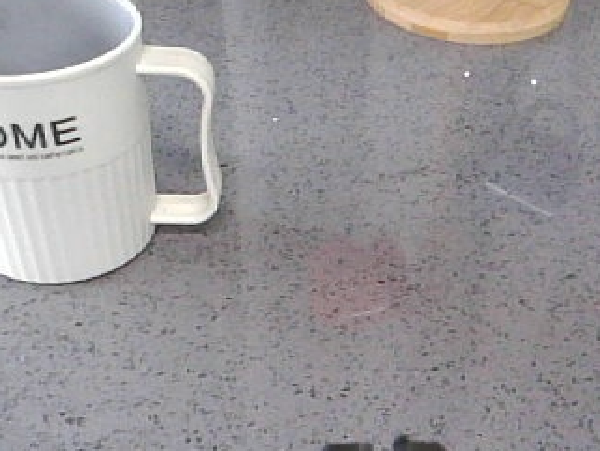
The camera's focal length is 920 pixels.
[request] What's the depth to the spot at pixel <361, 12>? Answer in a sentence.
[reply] I'd estimate 582 millimeters.
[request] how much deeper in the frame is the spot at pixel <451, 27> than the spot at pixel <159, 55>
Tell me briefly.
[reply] About 192 millimeters further away.
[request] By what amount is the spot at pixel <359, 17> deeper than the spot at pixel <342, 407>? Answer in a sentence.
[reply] The gap is 242 millimeters.
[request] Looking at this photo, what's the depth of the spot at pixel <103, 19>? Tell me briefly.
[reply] Somewhere near 384 millimeters.
